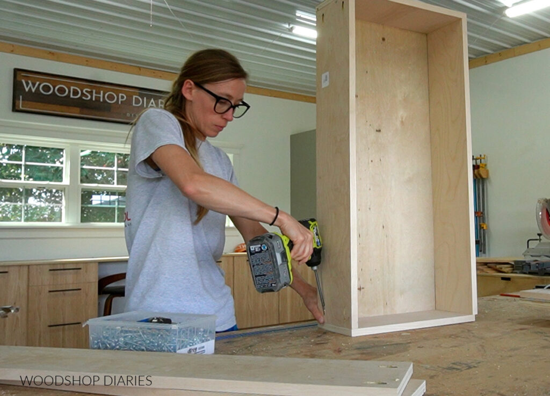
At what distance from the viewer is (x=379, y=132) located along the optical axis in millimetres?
1894

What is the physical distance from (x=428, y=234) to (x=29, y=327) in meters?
3.56

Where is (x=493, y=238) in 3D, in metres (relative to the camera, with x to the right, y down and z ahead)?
(2.29, 0.43, 5.39)

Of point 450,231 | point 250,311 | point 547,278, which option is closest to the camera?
point 450,231

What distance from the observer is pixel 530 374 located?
42.4 inches

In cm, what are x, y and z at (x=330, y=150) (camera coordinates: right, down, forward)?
(18, -15, 166)

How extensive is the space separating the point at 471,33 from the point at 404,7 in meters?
3.41

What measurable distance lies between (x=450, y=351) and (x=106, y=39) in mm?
4298

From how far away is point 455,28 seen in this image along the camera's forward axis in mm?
1903

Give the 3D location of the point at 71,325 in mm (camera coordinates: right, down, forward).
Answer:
(-1743, 1091, 4426)

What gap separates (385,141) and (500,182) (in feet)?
12.9

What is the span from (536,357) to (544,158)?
4263 mm

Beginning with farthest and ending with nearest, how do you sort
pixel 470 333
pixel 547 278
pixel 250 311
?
pixel 250 311, pixel 547 278, pixel 470 333

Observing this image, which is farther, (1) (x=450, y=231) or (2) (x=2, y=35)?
(2) (x=2, y=35)

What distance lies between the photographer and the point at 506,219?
208 inches

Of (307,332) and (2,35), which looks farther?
(2,35)

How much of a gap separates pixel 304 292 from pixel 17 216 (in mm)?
3998

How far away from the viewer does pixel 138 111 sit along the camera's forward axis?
5387 millimetres

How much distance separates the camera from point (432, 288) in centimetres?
195

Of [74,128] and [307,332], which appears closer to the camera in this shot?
[307,332]

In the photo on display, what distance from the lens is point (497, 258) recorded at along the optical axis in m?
4.04

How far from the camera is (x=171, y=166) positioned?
130 centimetres

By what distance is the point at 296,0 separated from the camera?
393 centimetres
